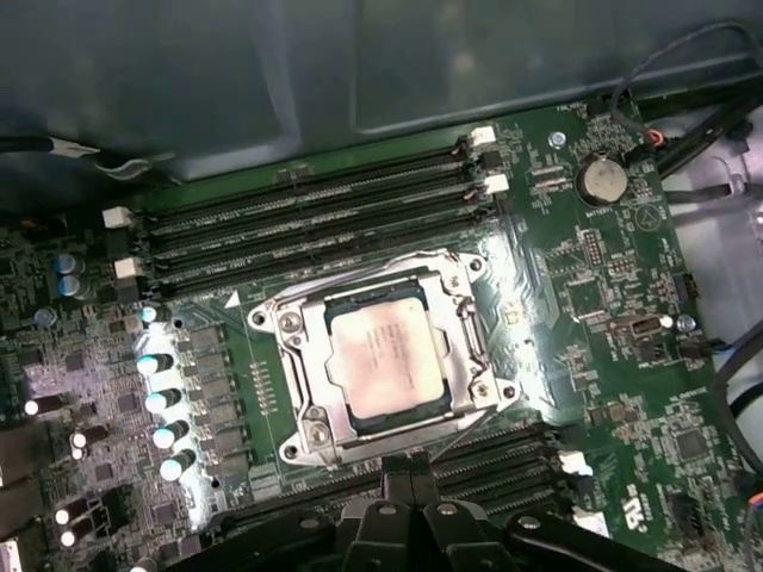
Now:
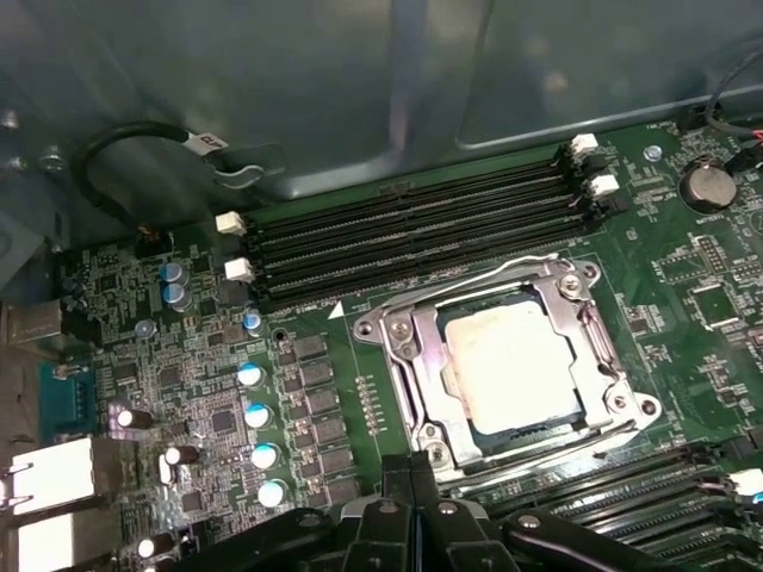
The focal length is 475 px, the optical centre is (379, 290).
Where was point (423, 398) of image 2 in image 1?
[309, 385]
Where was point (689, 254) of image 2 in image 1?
[573, 248]
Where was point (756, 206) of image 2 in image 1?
[645, 200]
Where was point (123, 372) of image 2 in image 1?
[28, 358]
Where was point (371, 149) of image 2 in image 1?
[264, 137]
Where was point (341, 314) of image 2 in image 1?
[237, 302]
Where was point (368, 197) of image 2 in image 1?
[266, 181]
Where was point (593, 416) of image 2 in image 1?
[457, 402]
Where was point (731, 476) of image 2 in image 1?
[561, 456]
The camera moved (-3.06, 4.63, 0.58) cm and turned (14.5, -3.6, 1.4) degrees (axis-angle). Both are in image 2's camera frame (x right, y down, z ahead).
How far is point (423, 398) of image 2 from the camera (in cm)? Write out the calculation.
Match in image 1: (309, 385)
Lens distortion: small
With the camera's turn undone = (309, 385) rotated by (-14.5, 3.6, -1.4) degrees = (339, 520)
Disparity in y = 520 - 398 = 122 px
Pixels from centre = 520 - 290 = 230 px
Depth = (focal length * move down - pixels from centre * move ahead) / disparity = (475 * 4.63 - 230 * 0.58) / 122 = (2199.25 - 133.4) / 122 = 2065.85 / 122 = 16.9 cm
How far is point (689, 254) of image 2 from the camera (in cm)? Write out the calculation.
Match in image 1: (573, 248)
Lens distortion: small
With the camera's turn undone = (573, 248) rotated by (-14.5, 3.6, -1.4) degrees = (611, 364)
Disparity in y = 364 - 254 = 110 px
Pixels from centre = 364 - 290 = 74 px
Depth = (focal length * move down - pixels from centre * move ahead) / disparity = (475 * 4.63 - 74 * 0.58) / 110 = (2199.25 - 42.92) / 110 = 2156.33 / 110 = 19.6 cm
